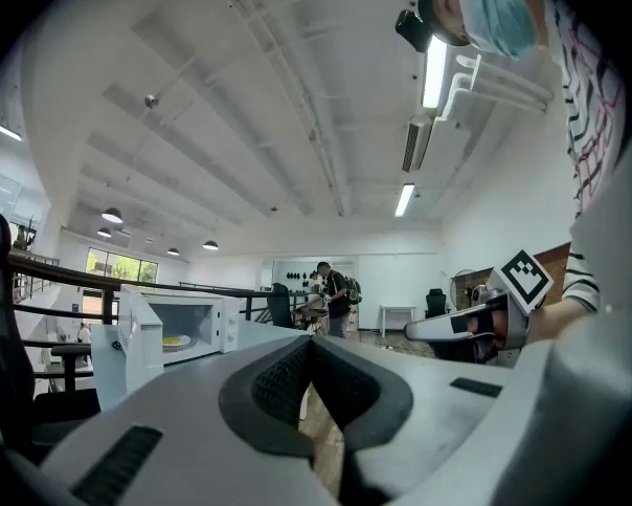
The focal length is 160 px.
**What's the z-distance of the food at column 175, row 343 from the camera in feet? Digits only.**
1.4

**Seen from the camera, which is farther off, point column 312, row 158 or point column 235, row 202?**
point column 235, row 202

**which one is more distant point column 280, row 231 or point column 212, row 134**
point column 280, row 231

**Please identify which of point column 209, row 180 and point column 208, row 153 is nearest the camera.**
point column 208, row 153

**what depth is point column 296, row 171 at
(Unit: feet) Digits only.**
11.4

